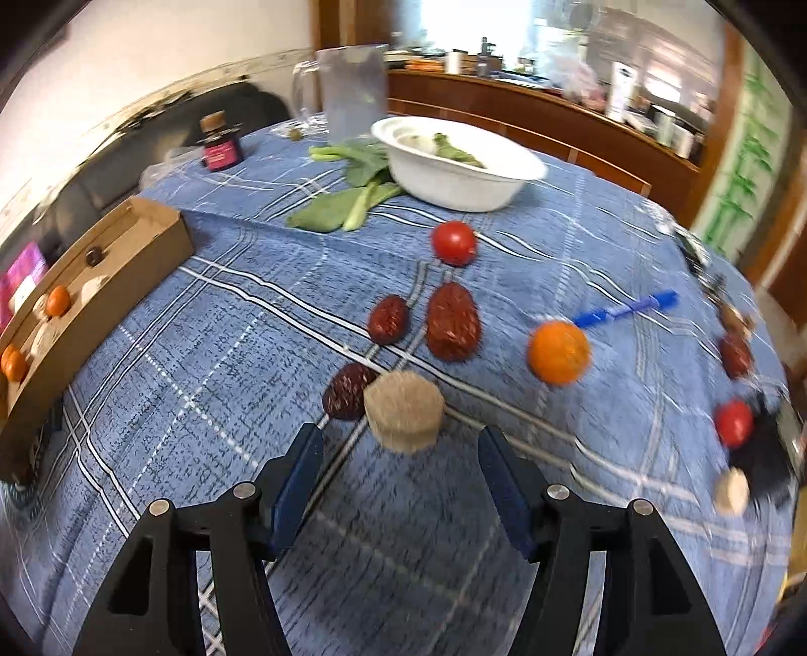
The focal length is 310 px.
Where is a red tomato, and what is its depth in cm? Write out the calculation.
Pixel: (452, 240)
Opposite edges: (431, 243), (476, 243)
Apparent span = 476 - 431 = 45 px
Actual span ≈ 2.8 cm
Depth = focal length × actual span / apparent span = 310 × 2.8 / 45 = 19.3 cm
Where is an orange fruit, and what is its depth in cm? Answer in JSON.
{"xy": [559, 351], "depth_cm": 12.9}
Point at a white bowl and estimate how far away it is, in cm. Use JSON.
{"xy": [455, 185], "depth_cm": 20.4}
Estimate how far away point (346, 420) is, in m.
0.133
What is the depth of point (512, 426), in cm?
13.2
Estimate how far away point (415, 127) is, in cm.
24.9
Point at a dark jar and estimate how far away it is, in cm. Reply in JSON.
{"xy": [222, 151], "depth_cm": 31.6}
